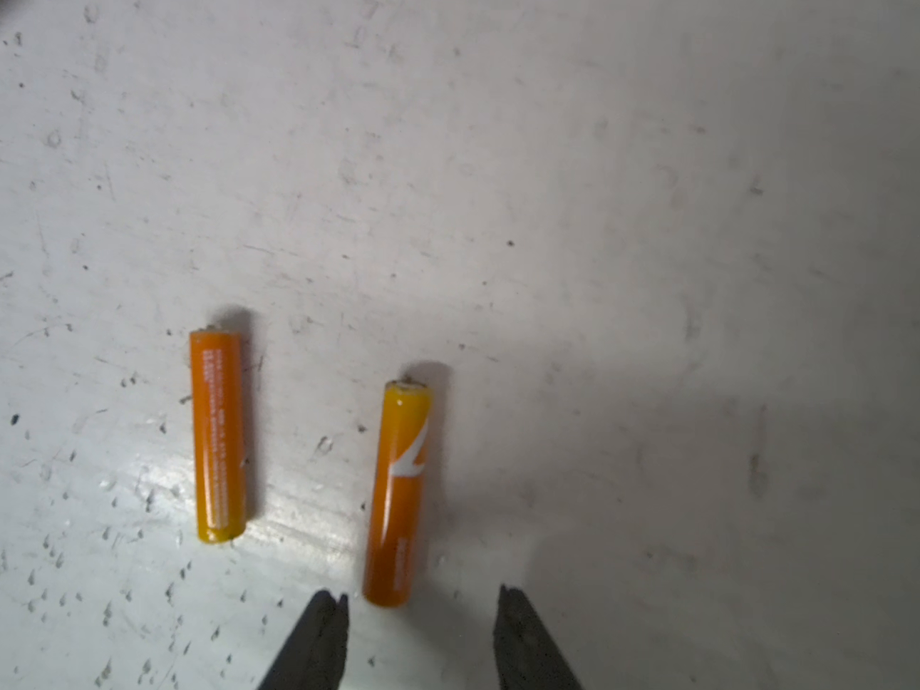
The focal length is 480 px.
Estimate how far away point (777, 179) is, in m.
0.096
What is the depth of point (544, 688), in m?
0.068
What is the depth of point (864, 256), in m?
0.094
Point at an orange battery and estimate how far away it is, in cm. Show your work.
Position in the image: (404, 425)
Edges: (385, 605), (409, 382)
Size in the image = sqrt((409 - 385)^2 + (605 - 382)^2) = 224 px
Real size: about 4.4 cm
Depth = focal length * real size / size in the image = 480 * 4.4 / 224 = 9.4 cm
